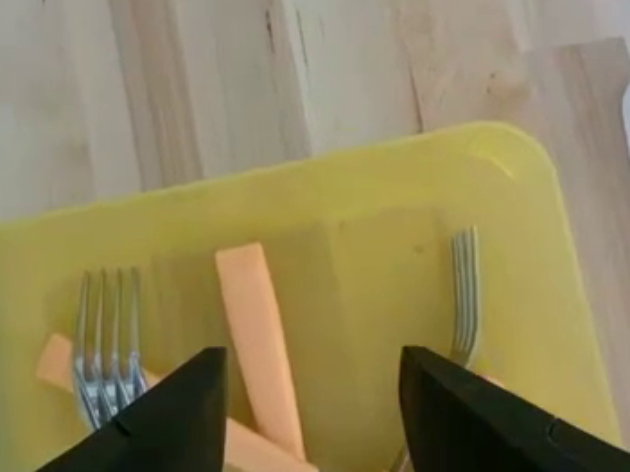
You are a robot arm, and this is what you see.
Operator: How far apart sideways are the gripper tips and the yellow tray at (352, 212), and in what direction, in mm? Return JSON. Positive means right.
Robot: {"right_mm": 20}
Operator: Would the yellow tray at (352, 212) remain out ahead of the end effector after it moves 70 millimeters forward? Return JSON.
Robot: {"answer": true}
